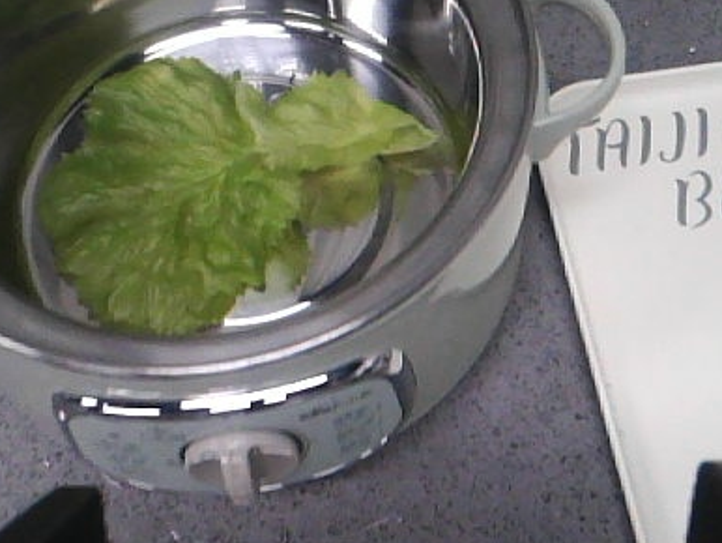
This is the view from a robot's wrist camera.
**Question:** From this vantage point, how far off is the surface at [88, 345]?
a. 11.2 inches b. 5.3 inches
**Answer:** a.

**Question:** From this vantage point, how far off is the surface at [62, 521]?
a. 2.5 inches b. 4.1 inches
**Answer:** b.

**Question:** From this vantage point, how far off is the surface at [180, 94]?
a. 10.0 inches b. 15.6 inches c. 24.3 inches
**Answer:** b.

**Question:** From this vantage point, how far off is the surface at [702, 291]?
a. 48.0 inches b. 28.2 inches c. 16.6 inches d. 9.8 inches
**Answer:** c.

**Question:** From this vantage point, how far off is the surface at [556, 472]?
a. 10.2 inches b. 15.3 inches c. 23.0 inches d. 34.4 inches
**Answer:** b.

